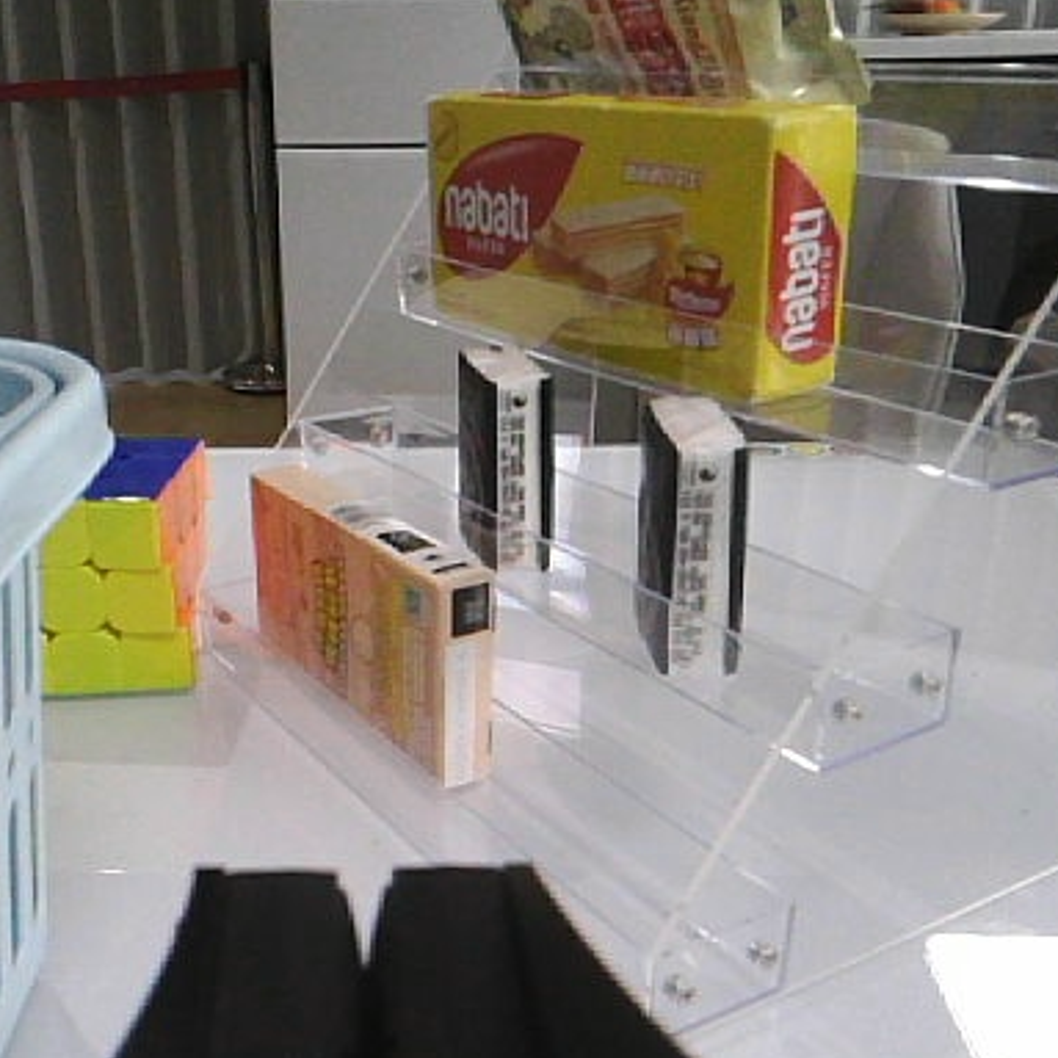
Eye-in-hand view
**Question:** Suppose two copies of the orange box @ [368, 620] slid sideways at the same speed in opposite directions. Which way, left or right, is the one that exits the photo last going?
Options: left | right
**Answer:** right

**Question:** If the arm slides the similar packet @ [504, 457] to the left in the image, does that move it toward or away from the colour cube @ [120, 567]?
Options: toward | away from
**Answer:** toward

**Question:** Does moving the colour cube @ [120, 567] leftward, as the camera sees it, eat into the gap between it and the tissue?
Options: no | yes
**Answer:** no

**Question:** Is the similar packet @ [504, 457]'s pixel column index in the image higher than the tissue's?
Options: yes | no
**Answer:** no

